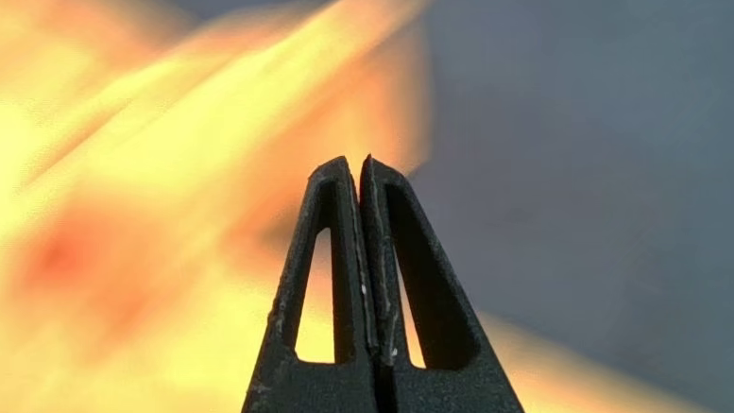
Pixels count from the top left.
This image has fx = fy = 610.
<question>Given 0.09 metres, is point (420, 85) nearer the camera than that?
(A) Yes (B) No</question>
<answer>(B) No</answer>
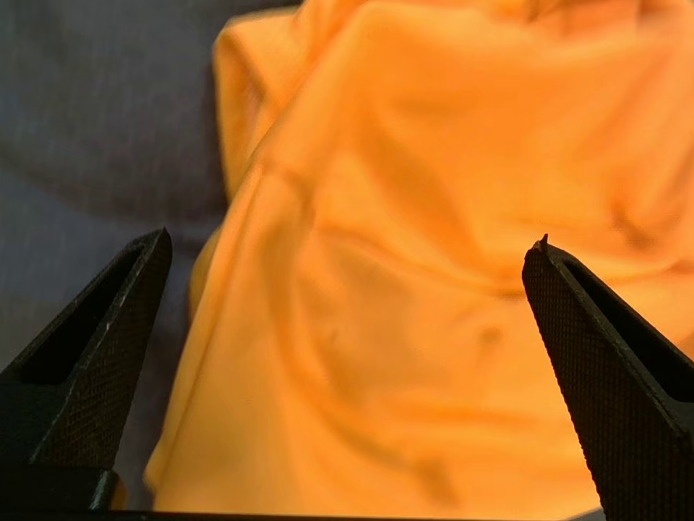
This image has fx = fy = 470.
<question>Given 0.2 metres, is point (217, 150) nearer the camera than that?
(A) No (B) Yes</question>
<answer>(B) Yes</answer>
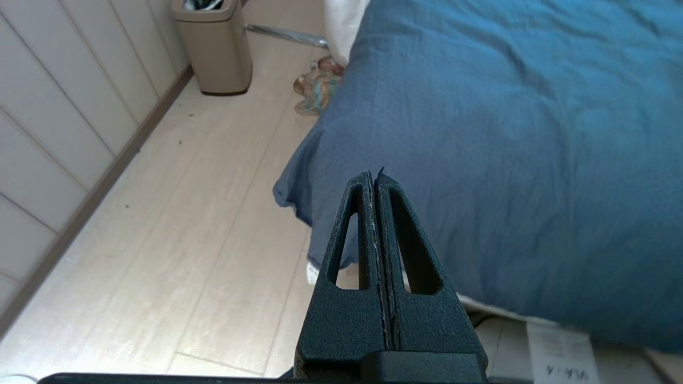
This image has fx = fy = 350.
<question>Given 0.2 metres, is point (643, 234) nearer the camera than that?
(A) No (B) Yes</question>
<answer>(A) No</answer>
